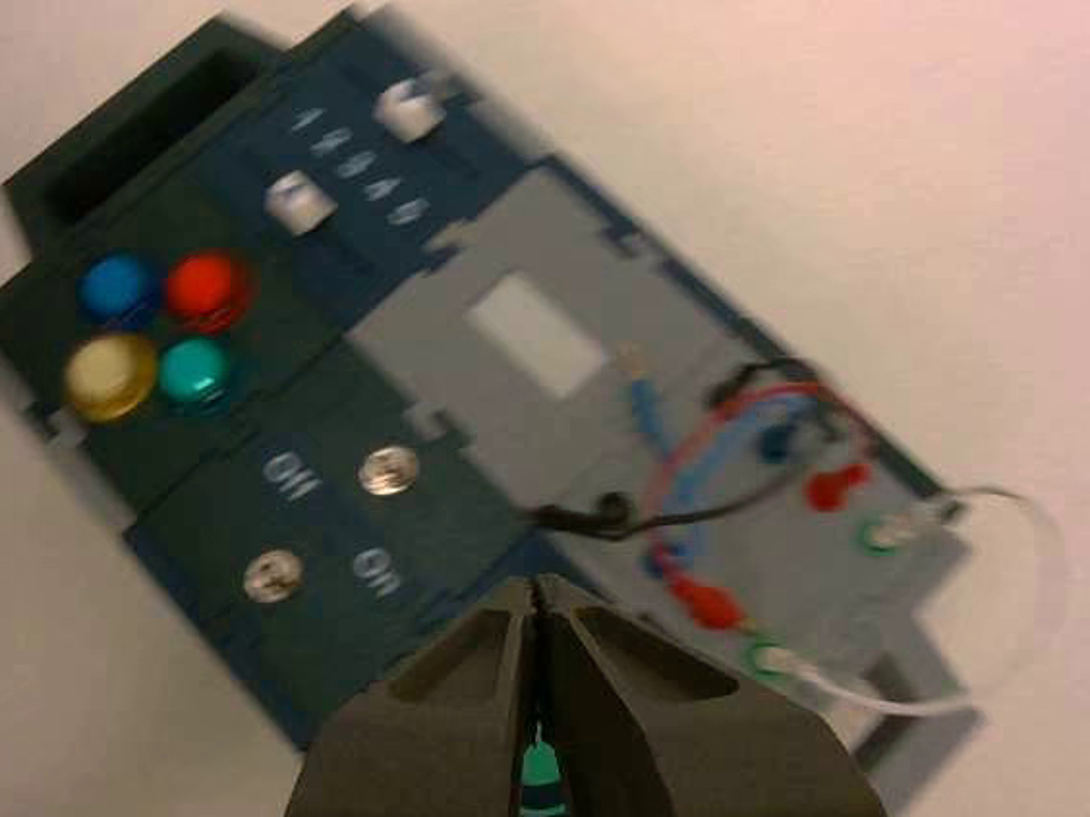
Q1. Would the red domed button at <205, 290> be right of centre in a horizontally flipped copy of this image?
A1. Yes

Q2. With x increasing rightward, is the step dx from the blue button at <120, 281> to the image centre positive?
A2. Yes

